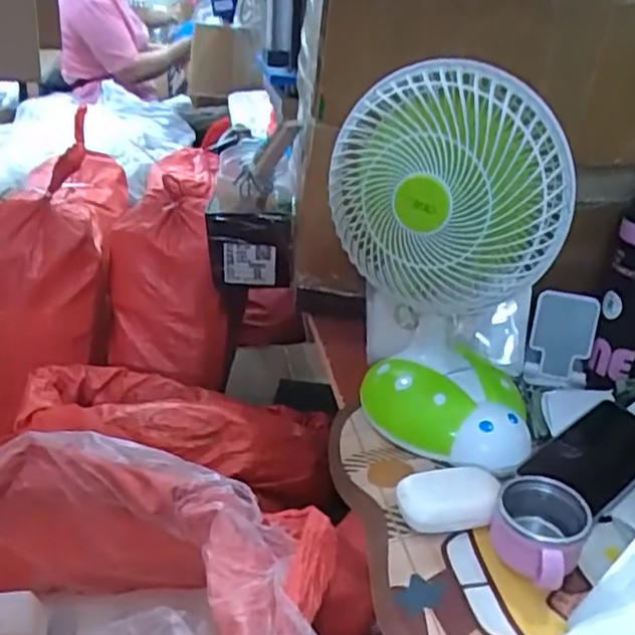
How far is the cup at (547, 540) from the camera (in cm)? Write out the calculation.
Edges: (560, 482), (522, 576)
True size ≈ 7.9 cm
Size in the image = √((560 - 522)² + (576 - 482)²) = 101 px
Focal length ≈ 670 px
Distance = focal length · true size / size in the image = 670 · 7.9 / 101 = 52.4 cm
